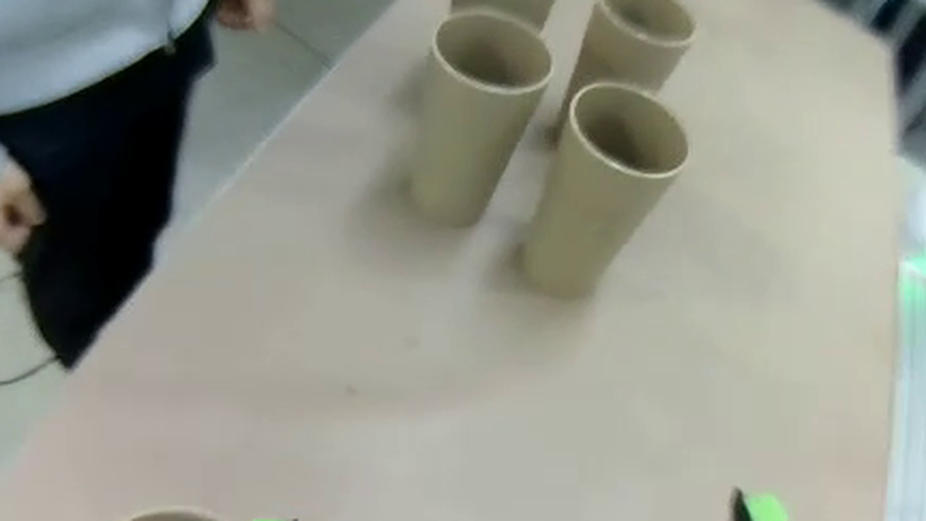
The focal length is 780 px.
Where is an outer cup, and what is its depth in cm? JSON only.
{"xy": [616, 194], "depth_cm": 49.0}
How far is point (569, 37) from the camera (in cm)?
81.0
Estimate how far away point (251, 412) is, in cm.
50.4
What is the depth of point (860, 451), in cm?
58.5
